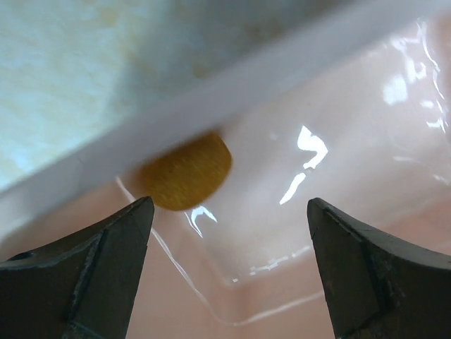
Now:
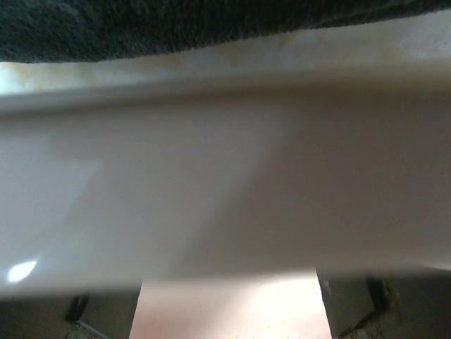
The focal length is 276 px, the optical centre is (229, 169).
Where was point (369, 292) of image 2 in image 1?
on the gripper
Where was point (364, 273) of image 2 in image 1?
on the gripper
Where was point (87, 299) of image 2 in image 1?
on the gripper
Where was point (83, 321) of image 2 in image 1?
on the gripper
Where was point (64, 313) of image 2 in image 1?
on the gripper
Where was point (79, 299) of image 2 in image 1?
on the gripper
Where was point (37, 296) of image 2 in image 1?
on the gripper
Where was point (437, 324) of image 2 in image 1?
on the gripper
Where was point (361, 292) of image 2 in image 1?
on the gripper
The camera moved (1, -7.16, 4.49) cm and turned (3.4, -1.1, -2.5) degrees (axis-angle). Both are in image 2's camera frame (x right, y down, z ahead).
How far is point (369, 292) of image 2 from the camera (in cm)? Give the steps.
In image 1: it moves with the camera, so can't triangulate
Depth: about 8.0 cm
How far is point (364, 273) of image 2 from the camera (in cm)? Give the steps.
In image 1: it moves with the camera, so can't triangulate
Depth: about 8.6 cm
